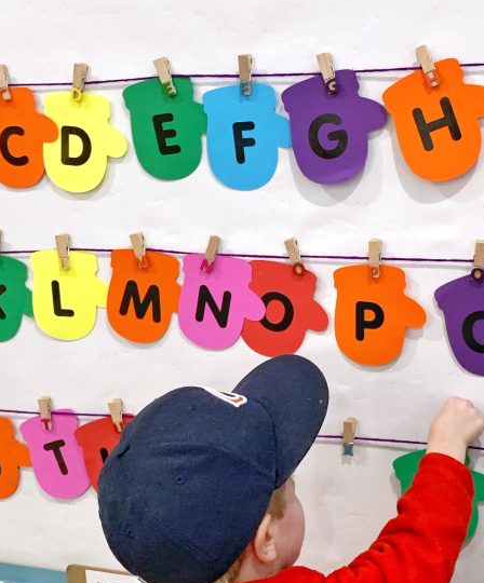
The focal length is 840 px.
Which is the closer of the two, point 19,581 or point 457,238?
point 457,238

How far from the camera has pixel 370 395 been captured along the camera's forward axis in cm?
105

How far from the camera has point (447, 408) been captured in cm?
99

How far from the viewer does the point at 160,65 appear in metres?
1.04

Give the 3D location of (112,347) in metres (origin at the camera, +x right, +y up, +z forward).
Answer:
(-0.18, -0.08, 1.17)

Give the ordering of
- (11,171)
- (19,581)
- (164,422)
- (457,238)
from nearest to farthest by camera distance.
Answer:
(164,422), (457,238), (11,171), (19,581)

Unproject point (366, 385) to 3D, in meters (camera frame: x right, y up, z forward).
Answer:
(0.16, -0.12, 1.05)

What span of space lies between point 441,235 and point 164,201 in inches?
14.1

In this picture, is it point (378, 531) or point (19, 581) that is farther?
point (19, 581)

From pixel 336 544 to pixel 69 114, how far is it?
67cm

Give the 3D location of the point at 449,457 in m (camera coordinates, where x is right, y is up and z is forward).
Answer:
(0.23, -0.18, 0.91)

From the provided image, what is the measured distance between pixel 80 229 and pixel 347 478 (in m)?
0.49

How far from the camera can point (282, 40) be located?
3.27ft

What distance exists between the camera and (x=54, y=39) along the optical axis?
1.10m

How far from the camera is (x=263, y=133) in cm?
102

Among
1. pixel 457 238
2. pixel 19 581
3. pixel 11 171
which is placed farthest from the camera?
pixel 19 581

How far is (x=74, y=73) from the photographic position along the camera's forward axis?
1093 mm

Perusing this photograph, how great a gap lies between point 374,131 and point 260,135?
0.14 metres

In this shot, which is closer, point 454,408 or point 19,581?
point 454,408

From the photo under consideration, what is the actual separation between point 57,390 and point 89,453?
0.33 ft

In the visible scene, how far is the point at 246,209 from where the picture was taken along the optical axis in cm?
106

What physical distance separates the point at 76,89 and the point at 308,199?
334 mm

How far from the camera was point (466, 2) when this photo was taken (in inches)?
36.1
